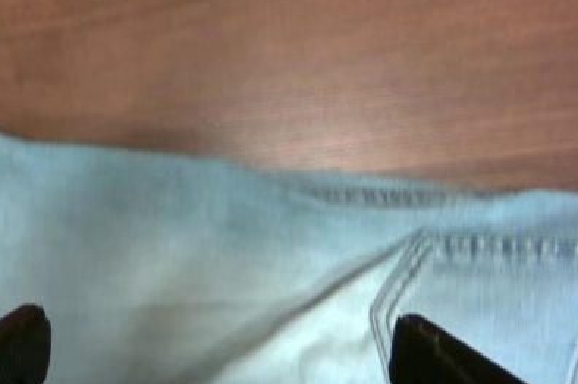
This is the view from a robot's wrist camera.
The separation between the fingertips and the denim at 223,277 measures 22.1 centimetres.
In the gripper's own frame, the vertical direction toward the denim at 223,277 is down.
